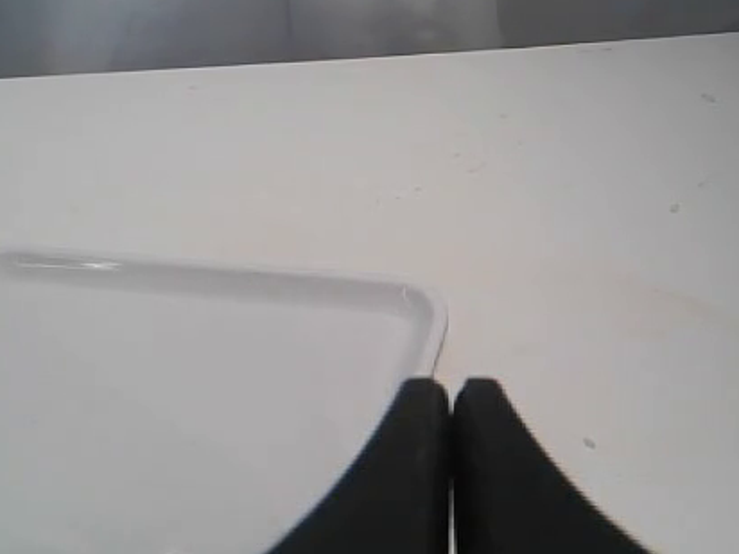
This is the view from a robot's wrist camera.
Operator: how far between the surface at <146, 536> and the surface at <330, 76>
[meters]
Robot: 0.424 metres.
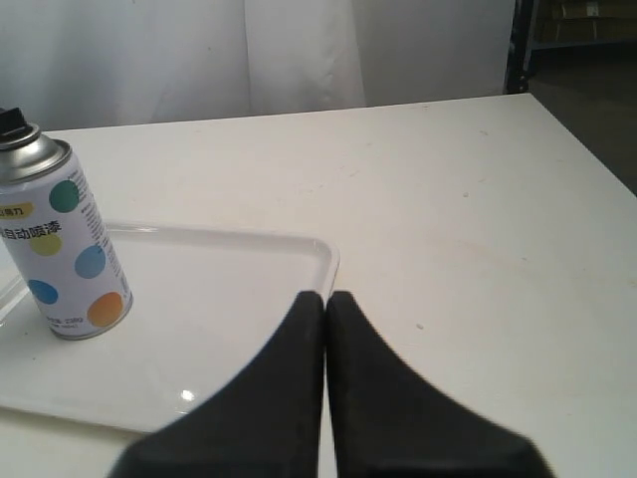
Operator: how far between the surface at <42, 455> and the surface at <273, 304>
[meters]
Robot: 0.171 metres.
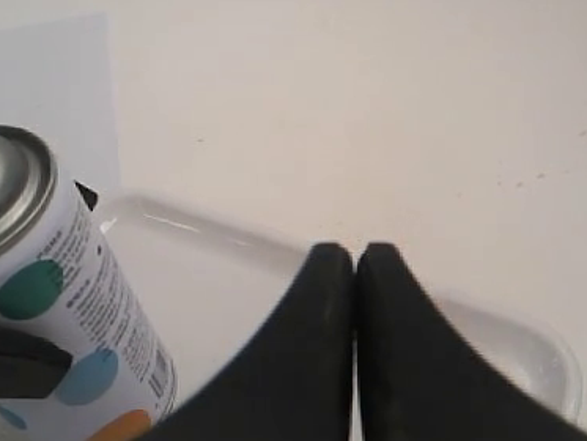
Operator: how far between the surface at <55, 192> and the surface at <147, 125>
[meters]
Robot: 0.259 metres.
